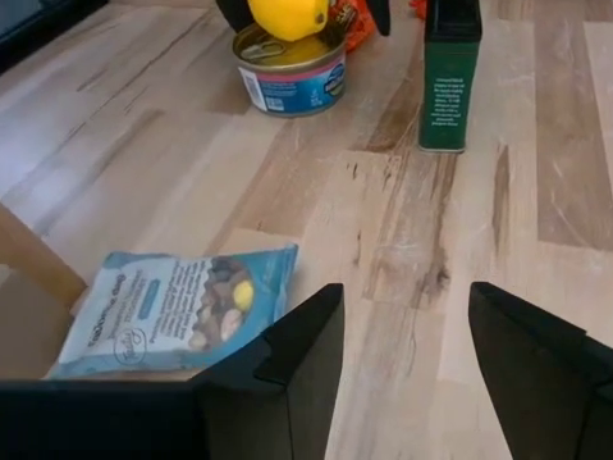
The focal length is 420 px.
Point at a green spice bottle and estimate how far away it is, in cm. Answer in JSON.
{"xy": [445, 22], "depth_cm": 23.0}
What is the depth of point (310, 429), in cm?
7.1
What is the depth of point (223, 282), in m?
0.20
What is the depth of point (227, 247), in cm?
24.3
